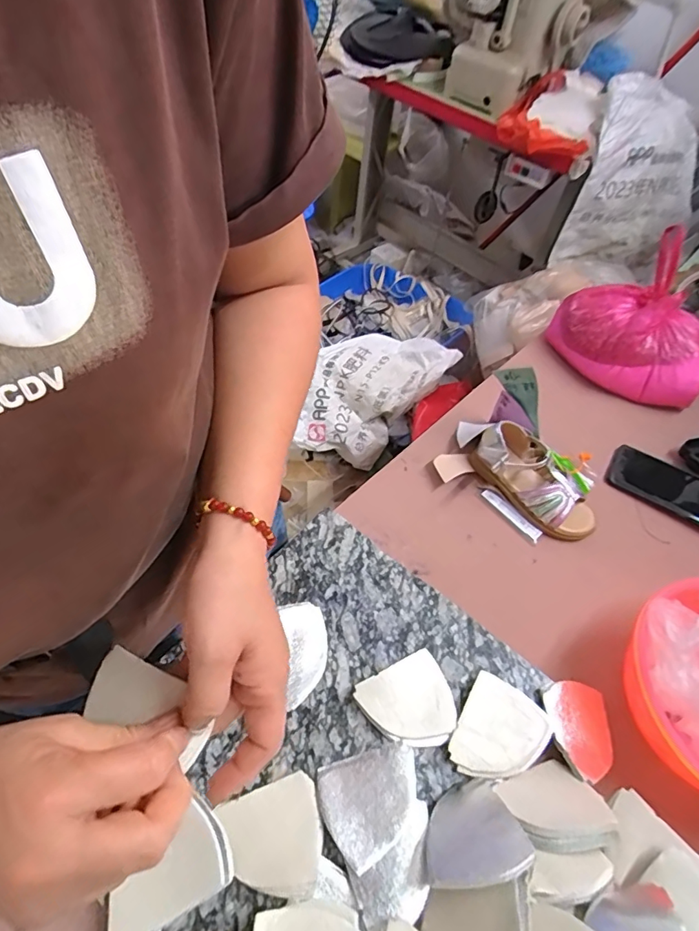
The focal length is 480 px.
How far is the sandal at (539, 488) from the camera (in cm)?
57.2
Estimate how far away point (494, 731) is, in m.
0.41
